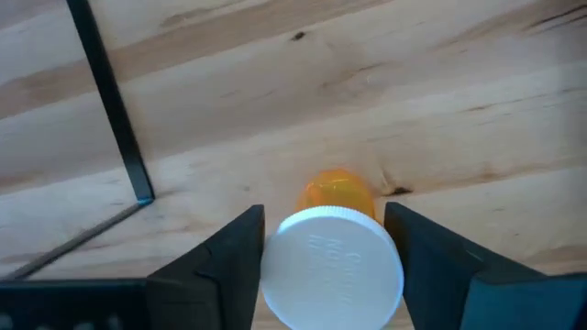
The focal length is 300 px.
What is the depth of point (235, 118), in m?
0.16
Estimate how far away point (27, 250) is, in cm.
19.7
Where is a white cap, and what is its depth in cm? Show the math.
Position in the image: (333, 273)
Opposite edges: (261, 268), (401, 268)
Apparent span = 401 - 261 = 140 px
Physical span ~ 4.0 cm
Distance = focal length * physical span / apparent span = 300 * 4.0 / 140 = 8.6 cm
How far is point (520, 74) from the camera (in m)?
0.13
